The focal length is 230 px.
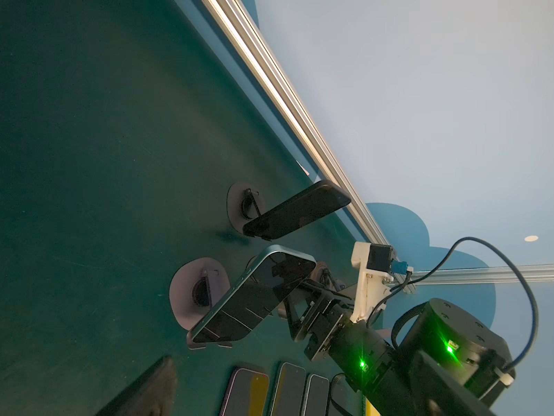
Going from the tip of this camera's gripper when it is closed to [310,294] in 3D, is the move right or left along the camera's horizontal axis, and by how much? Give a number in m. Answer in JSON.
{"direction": "right", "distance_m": 0.033}

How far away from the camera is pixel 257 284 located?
0.706 feet

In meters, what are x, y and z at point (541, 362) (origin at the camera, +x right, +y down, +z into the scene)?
(0.656, 0.353, 0.497)

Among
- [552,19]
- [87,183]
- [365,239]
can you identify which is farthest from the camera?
[365,239]

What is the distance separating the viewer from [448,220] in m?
0.55

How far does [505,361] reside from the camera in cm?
14.9

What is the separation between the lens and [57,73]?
244mm

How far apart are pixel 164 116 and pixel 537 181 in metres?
0.64

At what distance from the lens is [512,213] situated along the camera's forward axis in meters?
0.48

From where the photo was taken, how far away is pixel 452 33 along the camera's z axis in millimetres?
304

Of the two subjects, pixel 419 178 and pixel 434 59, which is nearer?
pixel 434 59

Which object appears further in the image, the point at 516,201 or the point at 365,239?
the point at 365,239

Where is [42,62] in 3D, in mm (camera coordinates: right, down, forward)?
(-208, -121, 237)

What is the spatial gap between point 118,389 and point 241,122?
36.4cm

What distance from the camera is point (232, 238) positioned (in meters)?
0.35

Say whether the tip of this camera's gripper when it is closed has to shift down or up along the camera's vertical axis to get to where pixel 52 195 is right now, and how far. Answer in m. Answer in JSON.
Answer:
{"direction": "up", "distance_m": 0.069}

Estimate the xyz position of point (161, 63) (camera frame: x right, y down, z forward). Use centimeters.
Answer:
(-14.5, -16.9, 32.5)

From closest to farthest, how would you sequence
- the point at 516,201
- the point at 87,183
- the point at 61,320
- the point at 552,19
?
1. the point at 61,320
2. the point at 87,183
3. the point at 552,19
4. the point at 516,201

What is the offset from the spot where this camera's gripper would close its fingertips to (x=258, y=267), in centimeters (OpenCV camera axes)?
(-2.1, -1.0, 11.2)

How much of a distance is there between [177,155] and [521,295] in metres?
0.91

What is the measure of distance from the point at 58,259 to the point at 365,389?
0.964 ft

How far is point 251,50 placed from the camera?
0.34 m

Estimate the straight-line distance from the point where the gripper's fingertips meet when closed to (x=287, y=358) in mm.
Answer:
347

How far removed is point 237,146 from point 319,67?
0.17m

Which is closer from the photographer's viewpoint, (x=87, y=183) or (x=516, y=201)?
(x=87, y=183)

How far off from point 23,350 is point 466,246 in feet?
2.75

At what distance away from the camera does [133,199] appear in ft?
0.87
